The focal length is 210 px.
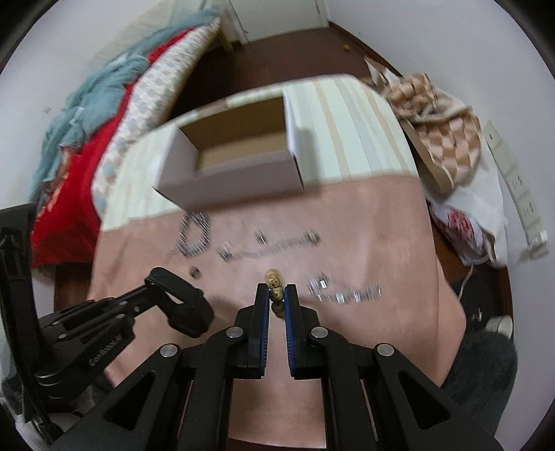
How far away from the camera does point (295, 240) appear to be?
0.238m

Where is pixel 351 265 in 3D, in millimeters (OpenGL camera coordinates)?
(78, -32, -213)

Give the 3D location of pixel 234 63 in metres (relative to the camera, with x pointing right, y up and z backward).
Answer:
(-0.352, 1.440, -1.332)

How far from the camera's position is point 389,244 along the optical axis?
0.209 m

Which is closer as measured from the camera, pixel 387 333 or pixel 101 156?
pixel 387 333

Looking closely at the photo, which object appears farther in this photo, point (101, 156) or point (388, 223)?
point (101, 156)

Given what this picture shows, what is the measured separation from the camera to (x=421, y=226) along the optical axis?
206 millimetres

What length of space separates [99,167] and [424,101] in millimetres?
949

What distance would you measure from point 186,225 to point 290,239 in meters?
0.154

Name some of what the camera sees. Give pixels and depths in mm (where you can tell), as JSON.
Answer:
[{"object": "white bag", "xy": [475, 222]}, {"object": "checked cloth", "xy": [441, 121], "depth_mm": 453}, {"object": "brown beaded bracelet", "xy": [276, 295]}]

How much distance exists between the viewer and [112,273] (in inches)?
11.66

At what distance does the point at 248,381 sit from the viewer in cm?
19.7

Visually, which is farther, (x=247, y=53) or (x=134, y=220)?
(x=247, y=53)

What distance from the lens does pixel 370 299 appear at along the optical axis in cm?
19.7

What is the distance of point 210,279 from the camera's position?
9.80 inches

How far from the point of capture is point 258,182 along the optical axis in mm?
239

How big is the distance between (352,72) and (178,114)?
46.81 inches

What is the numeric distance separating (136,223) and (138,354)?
0.722 feet
